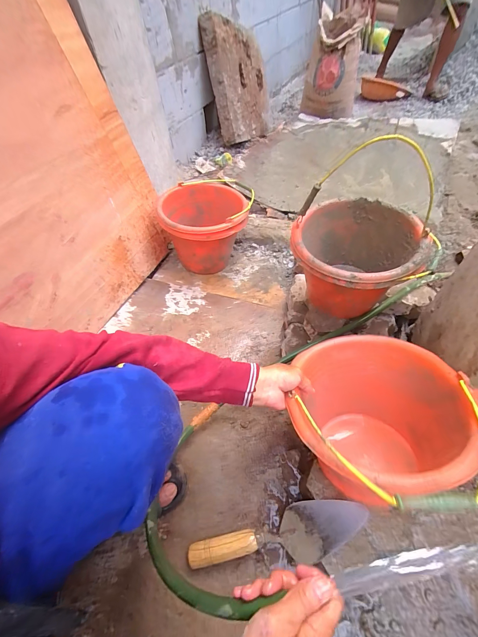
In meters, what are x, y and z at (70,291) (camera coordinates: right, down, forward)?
(-0.440, -0.072, 0.710)

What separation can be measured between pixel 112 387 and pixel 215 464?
41.8cm

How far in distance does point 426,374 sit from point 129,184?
2.936 feet

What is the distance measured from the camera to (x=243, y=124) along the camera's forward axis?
4.937ft

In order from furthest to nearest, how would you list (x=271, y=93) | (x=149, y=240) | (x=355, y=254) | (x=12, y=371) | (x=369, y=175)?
(x=271, y=93)
(x=369, y=175)
(x=149, y=240)
(x=355, y=254)
(x=12, y=371)

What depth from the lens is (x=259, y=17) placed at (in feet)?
5.131

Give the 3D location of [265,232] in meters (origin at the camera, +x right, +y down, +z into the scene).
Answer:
(0.108, -0.350, 1.106)

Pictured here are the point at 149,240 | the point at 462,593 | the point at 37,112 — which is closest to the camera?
the point at 462,593

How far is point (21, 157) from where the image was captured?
563 mm

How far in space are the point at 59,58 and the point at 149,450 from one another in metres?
0.832

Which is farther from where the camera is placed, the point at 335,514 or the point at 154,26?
the point at 154,26

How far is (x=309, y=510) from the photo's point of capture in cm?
51.0

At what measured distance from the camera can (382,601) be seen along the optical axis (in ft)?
1.517

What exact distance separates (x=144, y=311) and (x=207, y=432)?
0.435 meters

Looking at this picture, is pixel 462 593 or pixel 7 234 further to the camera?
pixel 7 234

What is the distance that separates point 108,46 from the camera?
0.752m

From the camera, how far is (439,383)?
17.78 inches

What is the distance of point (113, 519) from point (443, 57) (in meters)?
2.920

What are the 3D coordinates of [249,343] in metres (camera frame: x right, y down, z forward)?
(0.033, 0.074, 0.814)

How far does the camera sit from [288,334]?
2.579ft

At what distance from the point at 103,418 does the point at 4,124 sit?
0.648m

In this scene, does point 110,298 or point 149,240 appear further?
point 149,240

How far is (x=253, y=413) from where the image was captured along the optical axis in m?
0.679
